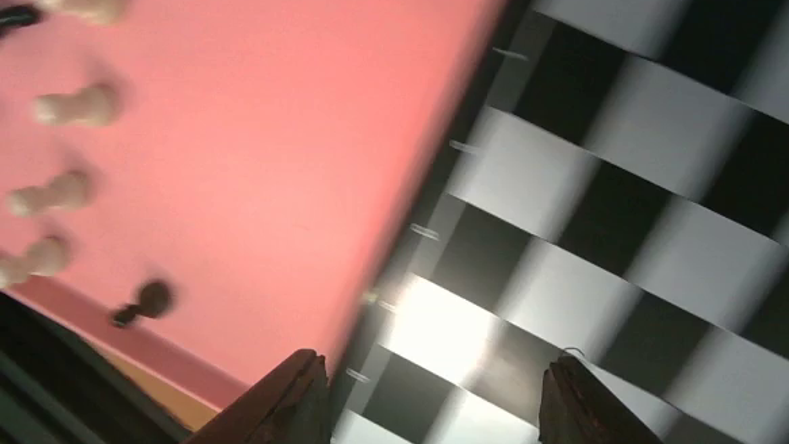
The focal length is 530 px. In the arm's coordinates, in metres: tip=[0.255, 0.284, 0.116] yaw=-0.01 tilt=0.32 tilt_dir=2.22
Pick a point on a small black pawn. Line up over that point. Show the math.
Small black pawn: pixel (154, 297)
Spot straight below the gripper: (492, 247)
Offset right in the picture ≈ -0.143 m
Offset up in the picture ≈ -0.034 m
Picture right, in the arm's axes = (cos(yaw), sin(yaw)) = (cos(-0.01), sin(-0.01)) = (1.000, -0.010)
Picture up, in the arm's axes = (-sin(yaw), cos(yaw)) = (0.010, 1.000)
Move = offset right × picture right + offset up × picture up = -0.143 × (1.000, -0.010) + (-0.034) × (0.010, 1.000) = (-0.143, -0.033) m
Target = tip + move = (0.255, 0.284) + (-0.143, -0.033) = (0.112, 0.251) m
Distance to move = √((-0.143)² + (-0.033)²) = 0.147 m
Lined up to begin with (within 0.02 m)? 0.147 ≥ 0.02, so no
